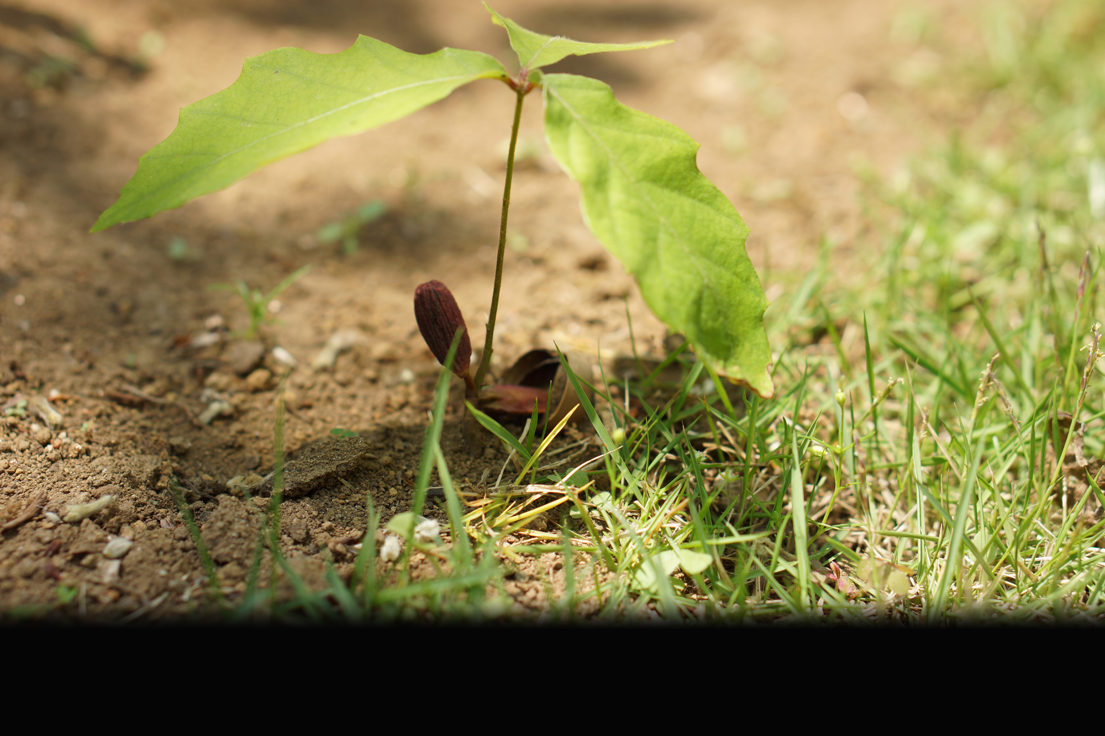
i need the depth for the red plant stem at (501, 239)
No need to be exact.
11 centimeters.
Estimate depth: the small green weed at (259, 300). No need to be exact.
16 centimeters.
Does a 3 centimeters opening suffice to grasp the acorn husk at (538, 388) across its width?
Yes.
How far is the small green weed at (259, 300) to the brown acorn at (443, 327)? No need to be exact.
6 centimeters.
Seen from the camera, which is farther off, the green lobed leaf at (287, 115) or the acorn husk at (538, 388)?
The acorn husk.
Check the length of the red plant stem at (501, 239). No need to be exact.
5 centimeters.
